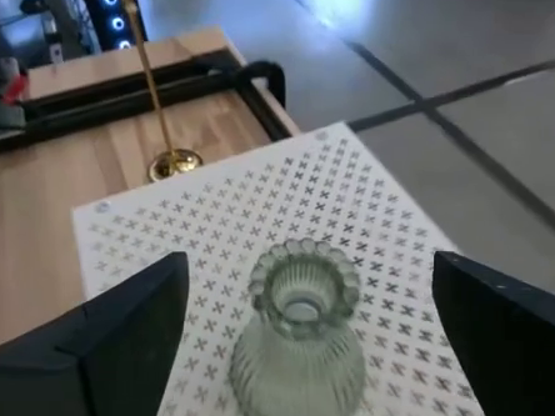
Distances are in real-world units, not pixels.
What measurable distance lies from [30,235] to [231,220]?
0.288 meters

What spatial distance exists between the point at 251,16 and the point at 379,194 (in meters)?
2.575

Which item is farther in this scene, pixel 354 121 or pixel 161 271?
pixel 354 121

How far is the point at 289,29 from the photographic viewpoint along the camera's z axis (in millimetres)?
2427

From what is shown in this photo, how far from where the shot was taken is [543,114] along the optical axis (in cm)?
184.1

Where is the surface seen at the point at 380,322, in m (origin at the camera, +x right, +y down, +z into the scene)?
(0.057, 0.063, 0.223)

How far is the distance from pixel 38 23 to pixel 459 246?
2.295 m

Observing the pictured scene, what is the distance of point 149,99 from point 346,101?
4.962 feet

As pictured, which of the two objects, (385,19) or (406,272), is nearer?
(406,272)

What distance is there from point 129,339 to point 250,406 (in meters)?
0.138

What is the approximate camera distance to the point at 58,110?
21.67 inches

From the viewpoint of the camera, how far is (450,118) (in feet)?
6.034

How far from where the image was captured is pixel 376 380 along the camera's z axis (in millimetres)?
204

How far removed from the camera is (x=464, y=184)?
5.166 ft

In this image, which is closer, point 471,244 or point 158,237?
point 158,237

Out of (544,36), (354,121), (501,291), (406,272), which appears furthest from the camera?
(544,36)

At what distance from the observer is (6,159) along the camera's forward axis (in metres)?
0.512

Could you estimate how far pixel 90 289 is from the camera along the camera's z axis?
0.785ft

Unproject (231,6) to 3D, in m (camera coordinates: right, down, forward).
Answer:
(-0.299, -1.321, 2.647)

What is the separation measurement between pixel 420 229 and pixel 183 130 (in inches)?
14.69

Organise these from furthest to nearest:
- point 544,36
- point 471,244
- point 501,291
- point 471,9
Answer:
point 471,9, point 544,36, point 471,244, point 501,291

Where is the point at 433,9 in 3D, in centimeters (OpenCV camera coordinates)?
(98.8, -126.1, 253.7)

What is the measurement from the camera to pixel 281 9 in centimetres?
260.3
